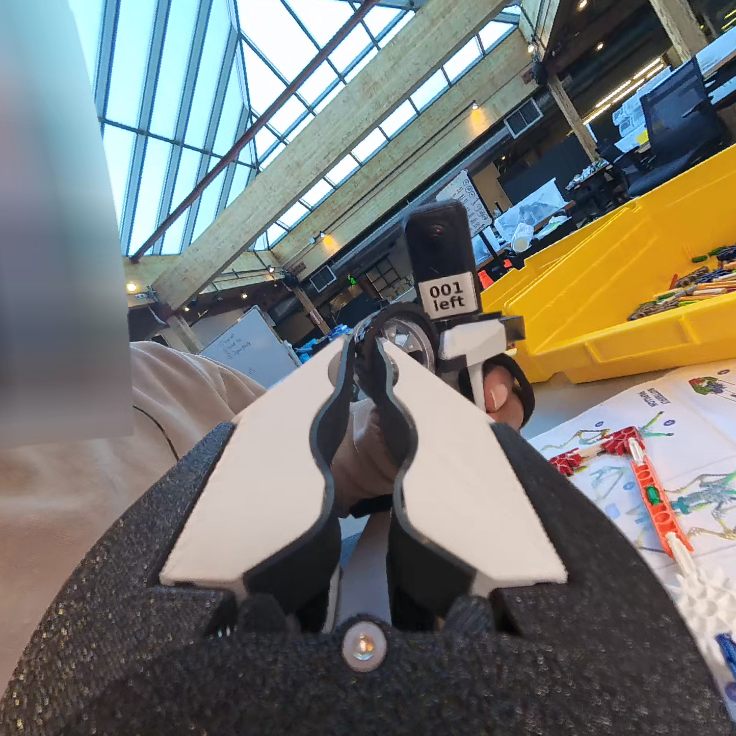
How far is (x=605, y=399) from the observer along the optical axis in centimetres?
34.5

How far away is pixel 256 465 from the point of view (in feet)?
0.27

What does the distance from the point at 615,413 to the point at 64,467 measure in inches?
15.30

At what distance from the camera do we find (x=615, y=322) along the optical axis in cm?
45.0

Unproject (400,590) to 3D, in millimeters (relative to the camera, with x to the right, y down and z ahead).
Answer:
(21, 151, 271)

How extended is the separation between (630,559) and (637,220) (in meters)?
0.57

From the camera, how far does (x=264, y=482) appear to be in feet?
0.26

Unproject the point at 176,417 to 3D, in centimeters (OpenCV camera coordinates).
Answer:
(-16.6, 4.5, 35.4)

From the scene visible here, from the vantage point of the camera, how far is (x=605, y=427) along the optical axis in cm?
31.0

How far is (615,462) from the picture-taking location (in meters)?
0.27

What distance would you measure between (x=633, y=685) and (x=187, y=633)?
0.06 metres

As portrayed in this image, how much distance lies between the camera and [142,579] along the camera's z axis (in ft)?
0.20

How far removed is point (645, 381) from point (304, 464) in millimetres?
346

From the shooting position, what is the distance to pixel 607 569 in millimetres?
63

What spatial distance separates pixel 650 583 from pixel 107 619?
3.16 inches

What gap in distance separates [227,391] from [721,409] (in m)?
0.41

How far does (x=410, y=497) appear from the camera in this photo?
0.08m

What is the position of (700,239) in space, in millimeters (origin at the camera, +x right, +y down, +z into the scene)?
(390, -149, 488)
